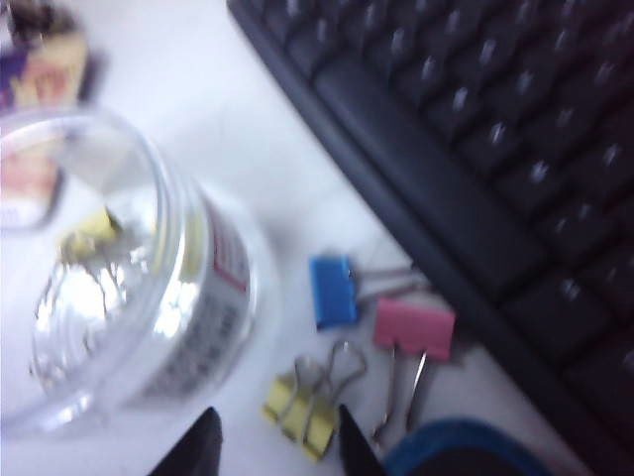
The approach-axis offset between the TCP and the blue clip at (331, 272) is 7.0 cm.
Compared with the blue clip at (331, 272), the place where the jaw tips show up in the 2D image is lower.
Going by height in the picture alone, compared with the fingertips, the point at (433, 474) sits lower.
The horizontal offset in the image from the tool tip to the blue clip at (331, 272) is 1.1 cm right.
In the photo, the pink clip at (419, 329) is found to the right of the gripper.
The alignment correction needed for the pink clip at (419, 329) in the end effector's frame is 4.0 cm right and 2.2 cm down.
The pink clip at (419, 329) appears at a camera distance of 14.8 cm.
